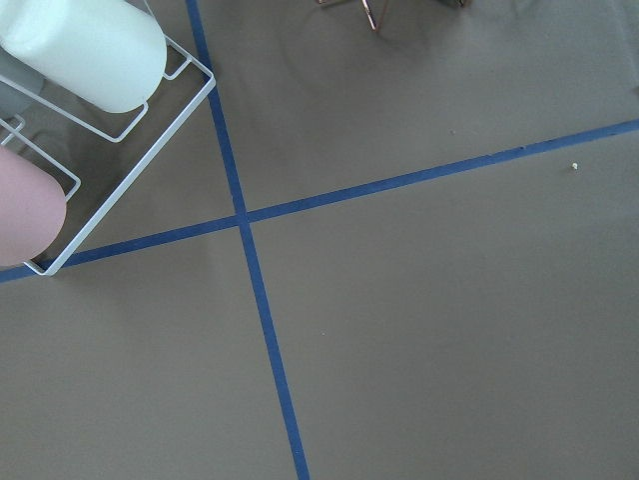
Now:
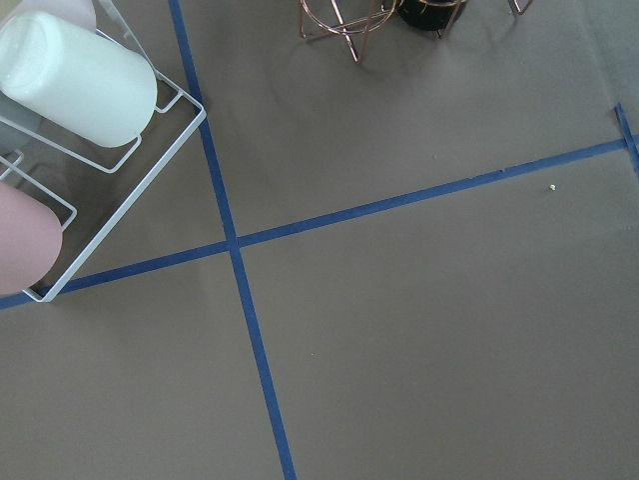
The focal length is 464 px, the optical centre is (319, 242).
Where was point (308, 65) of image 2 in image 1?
[323, 32]
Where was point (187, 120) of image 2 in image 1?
[196, 88]
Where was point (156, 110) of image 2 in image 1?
[164, 77]
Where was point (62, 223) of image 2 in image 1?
[66, 193]
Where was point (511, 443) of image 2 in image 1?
[525, 427]
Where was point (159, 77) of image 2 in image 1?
[167, 42]
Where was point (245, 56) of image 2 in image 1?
[257, 21]
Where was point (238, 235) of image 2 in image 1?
[247, 210]
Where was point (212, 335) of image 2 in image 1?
[220, 312]
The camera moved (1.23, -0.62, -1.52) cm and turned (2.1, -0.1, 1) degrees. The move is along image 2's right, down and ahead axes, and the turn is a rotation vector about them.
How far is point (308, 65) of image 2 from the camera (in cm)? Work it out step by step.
Same point in image 1: (323, 32)
Lens distortion: small
Corrected for the turn = (323, 32) rotated by (-2.1, 0.1, -1) degrees = (320, 52)
Shift in y = 52 - 65 = -13 px
Pixels from centre = 52 - 242 = -190 px
Depth = (focal length × move down - pixels from centre × move ahead) / shift = (464 × (-0.62) - (-190) × (-1.52)) / (-13) = (-287.68 - 288.8) / (-13) = -576.48 / (-13) = 44.3 cm
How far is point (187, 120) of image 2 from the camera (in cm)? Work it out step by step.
Same point in image 1: (196, 88)
Lens distortion: small
Corrected for the turn = (196, 88) rotated by (-2.1, 0.1, -1) degrees = (196, 109)
Shift in y = 109 - 120 = -11 px
Pixels from centre = 109 - 242 = -133 px
Depth = (focal length × move down - pixels from centre × move ahead) / shift = (464 × (-0.62) - (-133) × (-1.52)) / (-11) = (-287.68 - 202.16) / (-11) = -489.84 / (-11) = 44.5 cm
